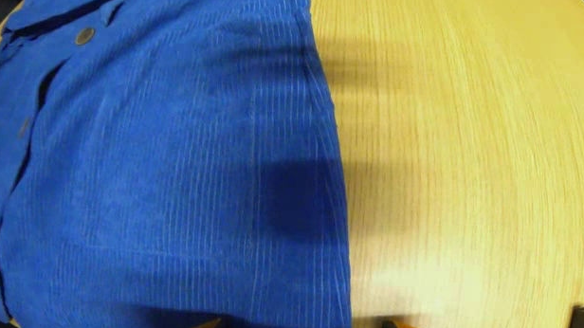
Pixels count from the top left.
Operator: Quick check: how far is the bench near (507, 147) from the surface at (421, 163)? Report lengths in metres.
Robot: 0.062
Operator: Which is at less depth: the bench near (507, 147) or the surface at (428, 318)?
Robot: surface at (428, 318)
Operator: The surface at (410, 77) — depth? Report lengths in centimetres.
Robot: 17.2
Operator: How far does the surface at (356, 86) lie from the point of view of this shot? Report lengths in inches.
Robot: 6.8
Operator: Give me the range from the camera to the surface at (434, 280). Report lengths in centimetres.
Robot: 12.8
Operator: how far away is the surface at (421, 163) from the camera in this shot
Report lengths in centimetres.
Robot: 15.1
